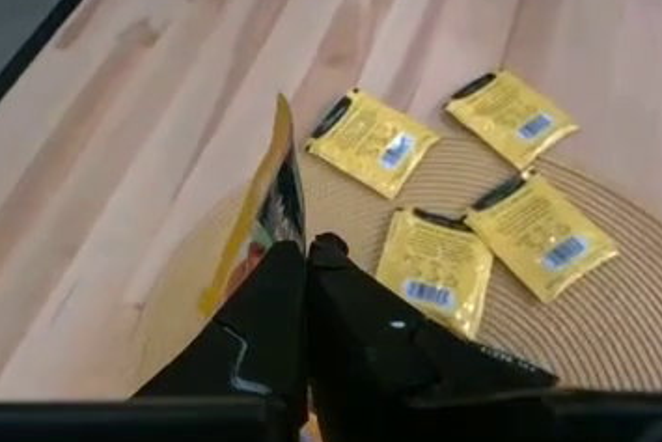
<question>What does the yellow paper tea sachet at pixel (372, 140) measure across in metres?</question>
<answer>about 0.074 metres</answer>
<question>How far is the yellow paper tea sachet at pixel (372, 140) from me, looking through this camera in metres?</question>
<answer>about 0.430 metres</answer>
